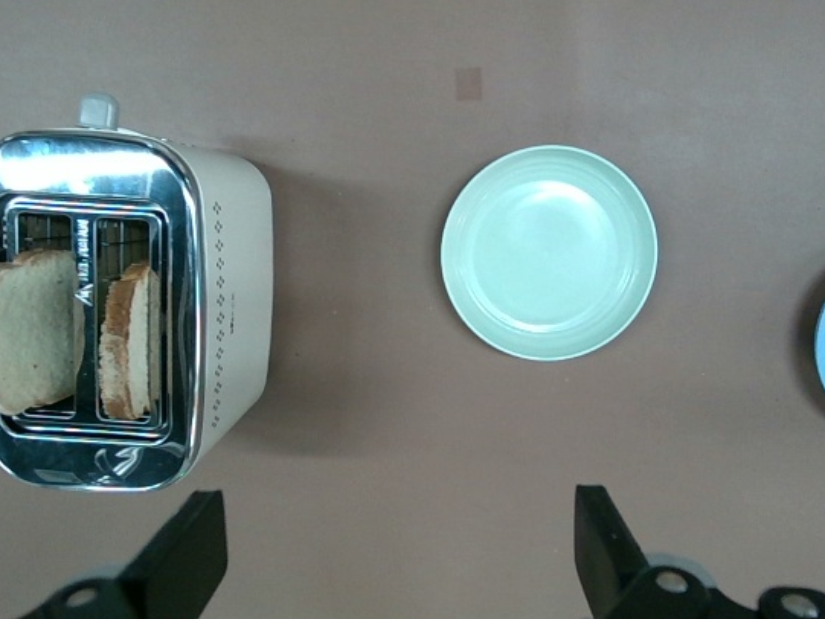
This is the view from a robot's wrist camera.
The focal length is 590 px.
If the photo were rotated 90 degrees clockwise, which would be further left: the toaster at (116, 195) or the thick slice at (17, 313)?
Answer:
the thick slice
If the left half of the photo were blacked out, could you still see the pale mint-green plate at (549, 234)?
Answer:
yes
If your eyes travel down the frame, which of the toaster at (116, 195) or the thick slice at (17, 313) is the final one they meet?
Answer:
the thick slice
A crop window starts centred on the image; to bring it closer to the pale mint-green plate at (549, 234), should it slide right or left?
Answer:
right
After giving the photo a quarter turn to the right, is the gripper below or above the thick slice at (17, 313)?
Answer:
below
